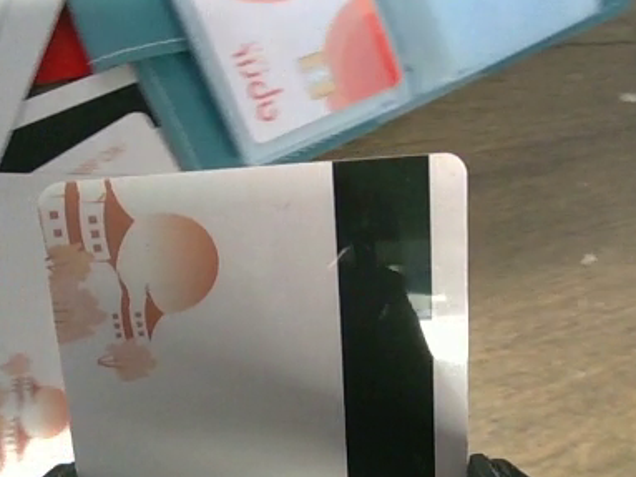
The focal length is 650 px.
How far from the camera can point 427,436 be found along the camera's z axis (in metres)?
0.090

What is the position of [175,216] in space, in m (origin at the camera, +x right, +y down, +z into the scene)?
(-0.018, -0.003, 0.083)

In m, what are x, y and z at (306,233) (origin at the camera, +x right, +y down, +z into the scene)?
(-0.002, -0.001, 0.085)

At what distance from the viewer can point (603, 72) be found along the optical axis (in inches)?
9.21

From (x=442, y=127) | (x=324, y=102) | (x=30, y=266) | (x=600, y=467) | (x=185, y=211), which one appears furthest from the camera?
(x=600, y=467)

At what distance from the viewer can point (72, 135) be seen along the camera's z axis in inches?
6.18

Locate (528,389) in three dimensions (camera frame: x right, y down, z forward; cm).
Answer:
(7.0, 5.0, 21.9)

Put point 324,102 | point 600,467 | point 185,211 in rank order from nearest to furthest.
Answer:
point 185,211
point 324,102
point 600,467

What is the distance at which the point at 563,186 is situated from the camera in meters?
0.226

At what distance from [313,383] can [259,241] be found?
21 mm

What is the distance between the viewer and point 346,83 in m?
0.177

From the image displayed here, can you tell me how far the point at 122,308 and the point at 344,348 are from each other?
0.030 metres

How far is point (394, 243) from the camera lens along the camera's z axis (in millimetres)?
86

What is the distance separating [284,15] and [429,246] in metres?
0.103

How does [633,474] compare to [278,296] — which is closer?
[278,296]

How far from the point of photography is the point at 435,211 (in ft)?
0.278

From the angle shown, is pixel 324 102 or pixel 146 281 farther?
pixel 324 102

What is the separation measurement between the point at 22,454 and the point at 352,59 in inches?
5.20

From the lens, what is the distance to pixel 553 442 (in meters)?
0.223

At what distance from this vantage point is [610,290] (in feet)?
0.767

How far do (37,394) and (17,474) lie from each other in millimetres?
20

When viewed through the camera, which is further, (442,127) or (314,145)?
(442,127)
